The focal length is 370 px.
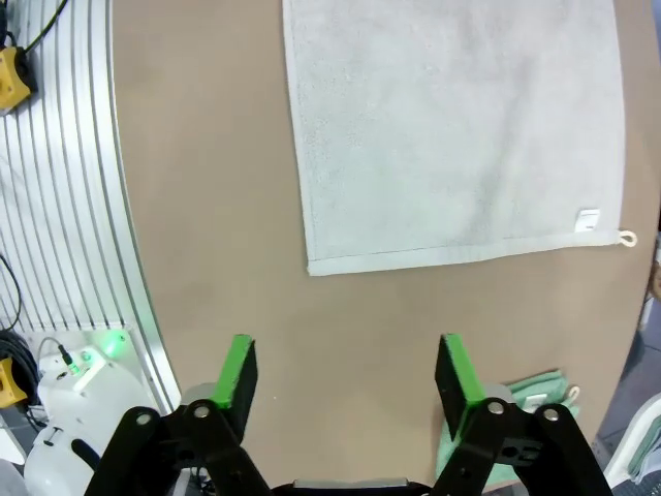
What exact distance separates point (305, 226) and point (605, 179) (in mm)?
323

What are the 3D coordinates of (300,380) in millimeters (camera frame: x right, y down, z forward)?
(-34, 131, 376)

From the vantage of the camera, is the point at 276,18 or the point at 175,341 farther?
the point at 175,341

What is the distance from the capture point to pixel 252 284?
13.28 inches

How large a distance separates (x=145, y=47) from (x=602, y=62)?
447 mm

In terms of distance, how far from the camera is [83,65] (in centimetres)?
37.5

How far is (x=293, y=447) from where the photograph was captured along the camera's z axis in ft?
1.345

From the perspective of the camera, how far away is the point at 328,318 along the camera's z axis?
0.353m

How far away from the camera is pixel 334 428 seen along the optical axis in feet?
1.319

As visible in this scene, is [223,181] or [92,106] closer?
[223,181]

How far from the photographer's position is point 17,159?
0.405 m

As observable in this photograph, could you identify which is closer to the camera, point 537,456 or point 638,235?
point 537,456

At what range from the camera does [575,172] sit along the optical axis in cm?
31.8

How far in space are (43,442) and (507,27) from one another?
692 millimetres

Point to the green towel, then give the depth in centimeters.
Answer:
(537,389), 39.6 centimeters

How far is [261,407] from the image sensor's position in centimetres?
38.6

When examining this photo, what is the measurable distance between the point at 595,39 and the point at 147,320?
67.0cm

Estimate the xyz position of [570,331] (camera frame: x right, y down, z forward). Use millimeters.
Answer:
(289, 91, 383)
